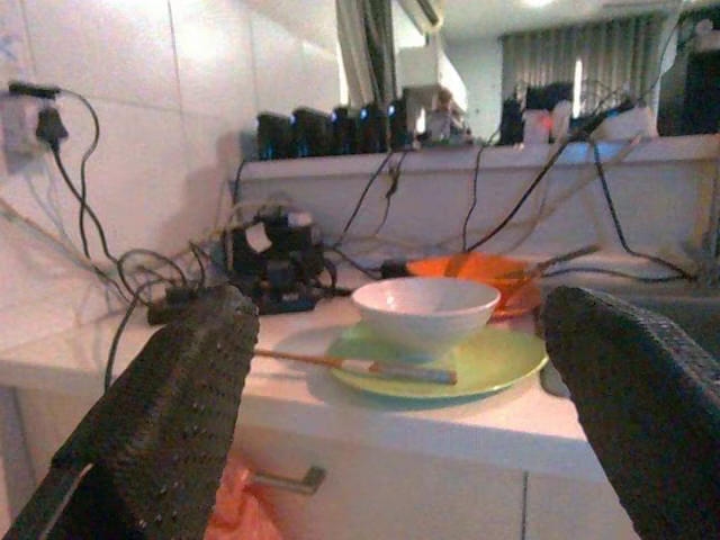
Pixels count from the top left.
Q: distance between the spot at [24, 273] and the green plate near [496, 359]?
~0.617 meters
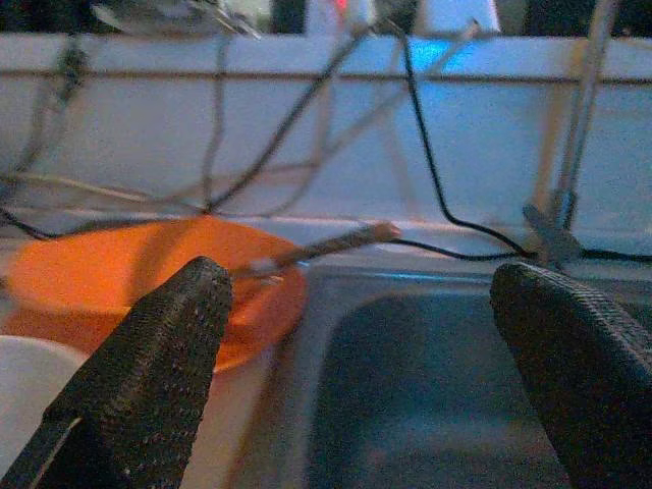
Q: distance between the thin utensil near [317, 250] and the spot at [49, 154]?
~0.425 meters
